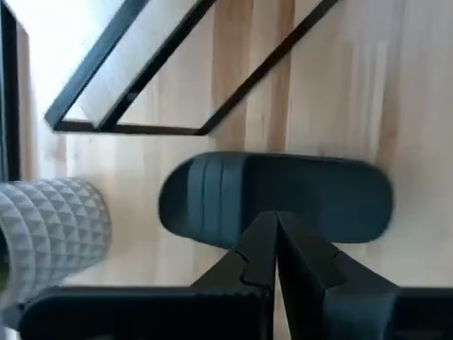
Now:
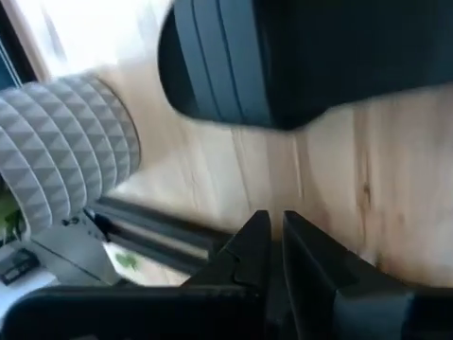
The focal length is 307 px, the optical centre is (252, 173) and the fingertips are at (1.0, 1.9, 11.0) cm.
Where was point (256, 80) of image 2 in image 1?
[234, 218]
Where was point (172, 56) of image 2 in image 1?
[175, 188]
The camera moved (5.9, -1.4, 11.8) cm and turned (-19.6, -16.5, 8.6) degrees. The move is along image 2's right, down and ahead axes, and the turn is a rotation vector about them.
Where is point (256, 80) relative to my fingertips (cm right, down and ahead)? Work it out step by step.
Match in image 1: (234, 218)
Lens distortion: small
Corrected for the turn = (234, 218) rotated by (19.6, 16.5, -8.6) degrees = (324, 107)
Parallax in x = 324 - 256 = 68 px
Pixels from centre = 324 - 252 = 72 px
Depth = (focal length * move right - pixels from centre * move ahead) / parallax = (307 * 5.9 - 72 * 11.8) / 68 = (1811.3 - 849.6) / 68 = 961.7 / 68 = 14.1 cm
Right of the camera = (x - centre x) * depth / focal length = (256 - 252) * 14.1 / 307 = 0.2 cm
Down from the camera = (y - centre y) * depth / focal length = (80 - 173) * 14.1 / 307 = -4.3 cm
From the fingertips = (right, down, depth) - fingertips = (0.2, -4.3, 14.1) - (1.0, 1.9, 11.0) = (-0.8, -6.2, 3.1) cm
Between the fingers? no
